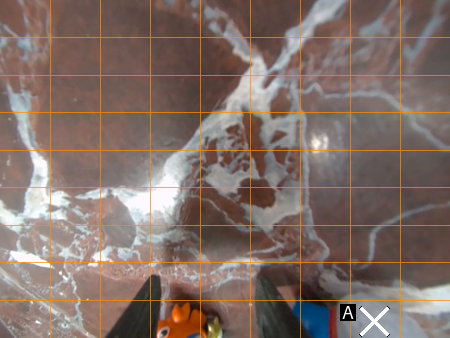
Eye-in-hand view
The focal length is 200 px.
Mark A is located 0.067 m from the end effector's fingertips.
